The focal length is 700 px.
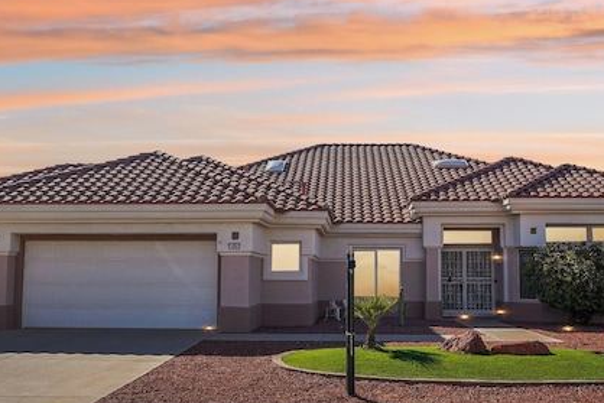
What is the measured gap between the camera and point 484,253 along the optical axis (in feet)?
79.3

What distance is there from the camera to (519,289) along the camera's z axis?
22264 mm

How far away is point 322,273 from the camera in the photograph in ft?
79.0

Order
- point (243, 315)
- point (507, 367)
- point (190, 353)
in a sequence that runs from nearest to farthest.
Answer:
1. point (507, 367)
2. point (190, 353)
3. point (243, 315)

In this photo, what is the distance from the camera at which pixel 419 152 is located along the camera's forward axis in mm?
33511

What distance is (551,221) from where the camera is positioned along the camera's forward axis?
22249 millimetres

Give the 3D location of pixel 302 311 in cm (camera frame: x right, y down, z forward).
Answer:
(2, 328, 2069)

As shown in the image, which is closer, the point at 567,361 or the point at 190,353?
the point at 567,361

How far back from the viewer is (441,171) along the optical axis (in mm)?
29756

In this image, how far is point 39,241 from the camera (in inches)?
785

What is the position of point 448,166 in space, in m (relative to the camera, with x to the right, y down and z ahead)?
(6.32, -1.49, 29.88)

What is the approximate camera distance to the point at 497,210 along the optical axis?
2281cm

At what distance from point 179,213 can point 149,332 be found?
3292 mm

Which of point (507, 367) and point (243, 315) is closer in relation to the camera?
point (507, 367)

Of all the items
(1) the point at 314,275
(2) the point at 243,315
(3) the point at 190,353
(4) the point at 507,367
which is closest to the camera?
(4) the point at 507,367

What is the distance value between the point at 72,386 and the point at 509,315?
15476mm

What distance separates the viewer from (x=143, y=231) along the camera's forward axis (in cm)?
1914

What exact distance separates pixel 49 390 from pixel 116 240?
9.42 m

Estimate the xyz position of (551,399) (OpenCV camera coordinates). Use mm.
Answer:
(3548, 2819, 9759)

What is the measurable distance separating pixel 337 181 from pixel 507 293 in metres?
9.31

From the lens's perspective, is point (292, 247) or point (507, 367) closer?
point (507, 367)

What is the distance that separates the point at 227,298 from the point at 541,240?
34.2 feet

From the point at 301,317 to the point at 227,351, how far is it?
20.5ft
